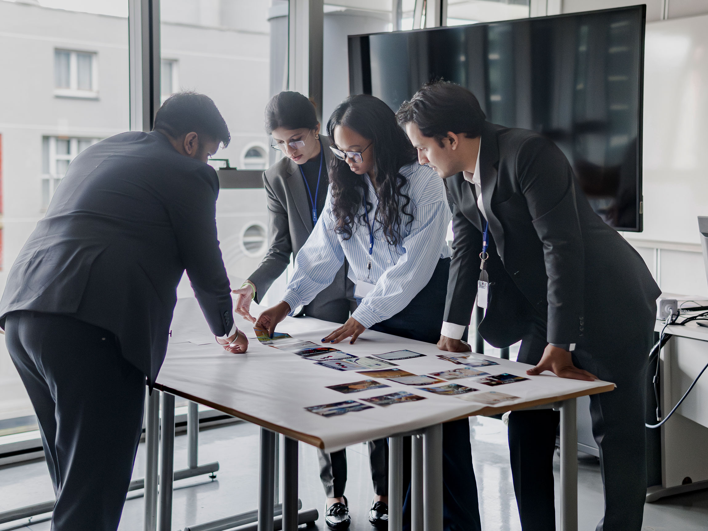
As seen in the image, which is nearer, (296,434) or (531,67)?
(296,434)

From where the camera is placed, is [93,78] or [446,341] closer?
[446,341]

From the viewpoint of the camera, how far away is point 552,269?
66.2 inches

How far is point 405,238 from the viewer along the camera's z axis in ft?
6.80

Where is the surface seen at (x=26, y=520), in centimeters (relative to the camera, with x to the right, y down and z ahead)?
(-125, 97, 258)

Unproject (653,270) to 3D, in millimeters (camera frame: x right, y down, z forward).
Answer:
(1845, 33, 4153)

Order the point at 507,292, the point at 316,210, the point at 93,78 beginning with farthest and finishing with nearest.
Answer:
the point at 93,78
the point at 316,210
the point at 507,292

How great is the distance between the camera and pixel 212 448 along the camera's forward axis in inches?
133

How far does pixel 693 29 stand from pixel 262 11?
2425 mm

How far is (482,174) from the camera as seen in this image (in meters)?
1.80

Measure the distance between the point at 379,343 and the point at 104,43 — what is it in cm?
212

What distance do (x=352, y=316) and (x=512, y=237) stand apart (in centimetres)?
58

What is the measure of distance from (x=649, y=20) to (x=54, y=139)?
3419 mm

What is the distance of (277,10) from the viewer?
12.4 feet

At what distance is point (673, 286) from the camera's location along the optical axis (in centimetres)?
406

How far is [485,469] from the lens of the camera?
3.07 metres

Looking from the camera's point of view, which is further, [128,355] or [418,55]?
[418,55]

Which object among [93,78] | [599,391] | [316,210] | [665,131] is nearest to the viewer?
[599,391]

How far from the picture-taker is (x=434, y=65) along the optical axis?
3.51 metres

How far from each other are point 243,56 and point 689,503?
3019 mm

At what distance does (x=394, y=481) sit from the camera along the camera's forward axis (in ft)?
5.50

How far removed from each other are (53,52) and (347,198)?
182 centimetres

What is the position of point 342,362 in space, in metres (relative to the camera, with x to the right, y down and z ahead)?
(-0.03, 0.27, 1.87)
